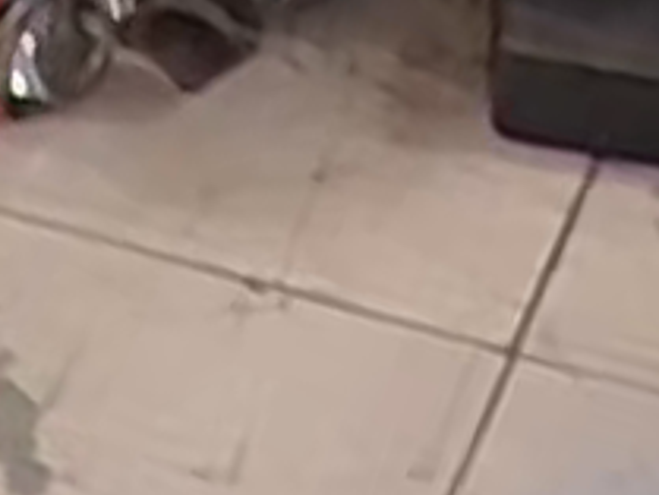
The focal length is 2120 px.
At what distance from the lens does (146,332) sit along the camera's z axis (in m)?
1.18

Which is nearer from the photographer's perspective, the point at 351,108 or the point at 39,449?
the point at 39,449

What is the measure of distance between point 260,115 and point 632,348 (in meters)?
0.28

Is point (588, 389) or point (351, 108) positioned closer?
point (588, 389)

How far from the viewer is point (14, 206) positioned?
4.112 ft

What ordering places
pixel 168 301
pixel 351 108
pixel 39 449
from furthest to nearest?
pixel 351 108 > pixel 168 301 > pixel 39 449

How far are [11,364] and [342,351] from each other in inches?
7.13

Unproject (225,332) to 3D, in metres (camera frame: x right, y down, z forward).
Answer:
(-0.058, 0.047, 1.182)

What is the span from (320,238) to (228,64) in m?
0.16

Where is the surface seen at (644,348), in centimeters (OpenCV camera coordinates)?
(17.9, 5.7, 121.2)

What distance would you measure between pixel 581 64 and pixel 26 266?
1.233ft

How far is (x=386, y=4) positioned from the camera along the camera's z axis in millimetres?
1491

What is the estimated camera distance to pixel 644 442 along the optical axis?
1140mm

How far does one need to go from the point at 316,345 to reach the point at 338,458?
0.10 m

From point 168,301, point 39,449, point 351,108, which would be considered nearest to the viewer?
point 39,449

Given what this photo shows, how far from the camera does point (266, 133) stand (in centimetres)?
132.3

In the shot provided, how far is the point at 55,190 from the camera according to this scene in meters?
1.26

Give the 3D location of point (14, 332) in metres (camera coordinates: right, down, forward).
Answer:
(-0.173, 0.047, 1.162)

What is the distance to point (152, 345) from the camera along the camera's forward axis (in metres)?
1.17

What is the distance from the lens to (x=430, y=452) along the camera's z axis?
1.10m

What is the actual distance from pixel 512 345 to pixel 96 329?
23.6 cm

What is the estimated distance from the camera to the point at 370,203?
1.28 meters

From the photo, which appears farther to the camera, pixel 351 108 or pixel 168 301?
pixel 351 108
